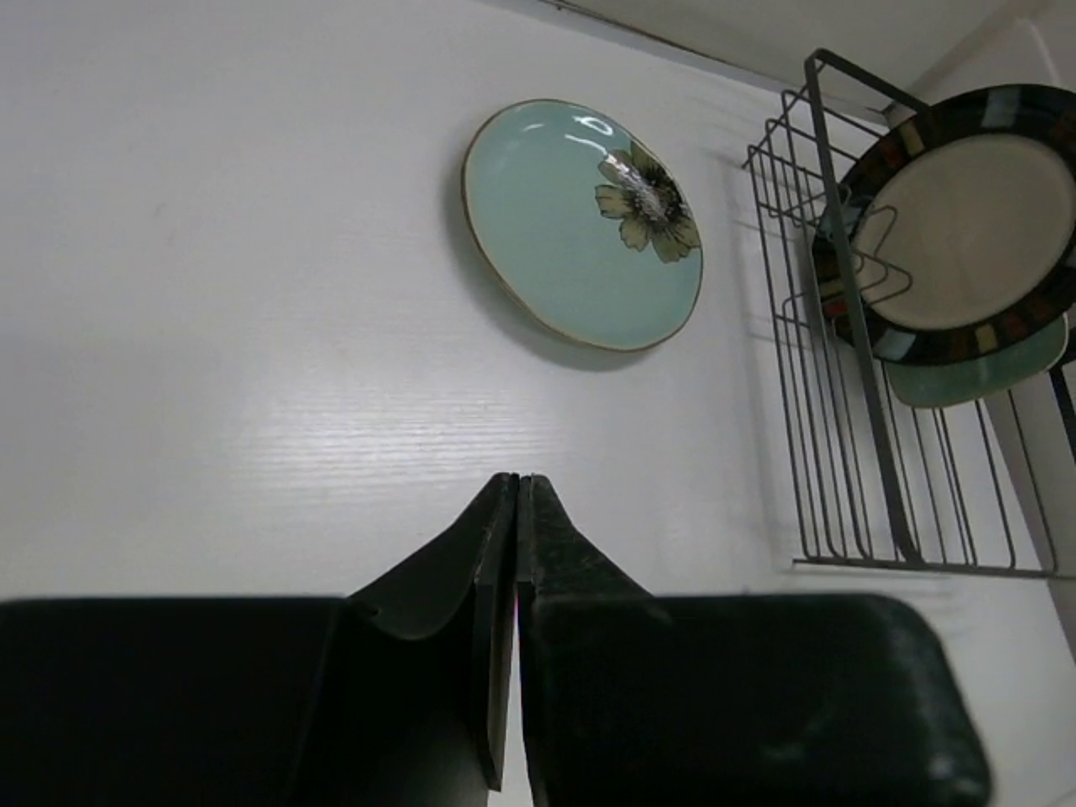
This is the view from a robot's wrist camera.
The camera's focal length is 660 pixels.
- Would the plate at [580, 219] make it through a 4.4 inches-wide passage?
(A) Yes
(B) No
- (B)
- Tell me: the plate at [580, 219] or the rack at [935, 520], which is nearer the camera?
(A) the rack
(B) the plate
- (B)
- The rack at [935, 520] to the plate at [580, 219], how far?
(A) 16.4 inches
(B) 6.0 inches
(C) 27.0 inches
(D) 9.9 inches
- (A)
